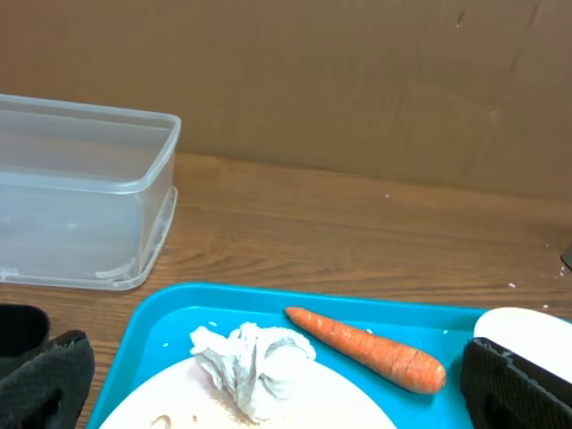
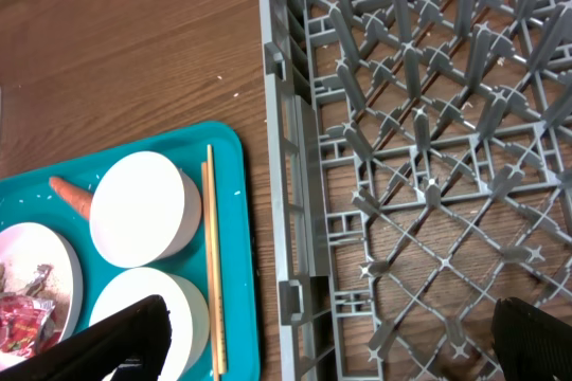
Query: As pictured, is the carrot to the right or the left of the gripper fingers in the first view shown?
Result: Right.
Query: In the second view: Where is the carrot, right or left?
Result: Left.
